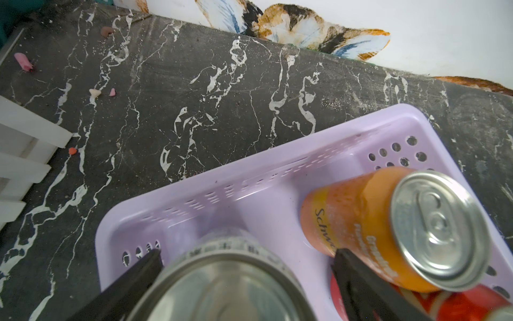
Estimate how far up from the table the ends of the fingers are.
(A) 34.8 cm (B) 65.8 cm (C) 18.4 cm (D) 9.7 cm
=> D
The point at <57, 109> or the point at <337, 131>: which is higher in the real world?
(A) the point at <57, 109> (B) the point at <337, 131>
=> B
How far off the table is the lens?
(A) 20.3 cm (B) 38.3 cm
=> A
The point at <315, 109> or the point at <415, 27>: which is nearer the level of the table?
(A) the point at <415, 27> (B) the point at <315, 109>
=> B
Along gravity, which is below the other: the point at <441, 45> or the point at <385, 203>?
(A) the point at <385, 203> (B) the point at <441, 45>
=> B
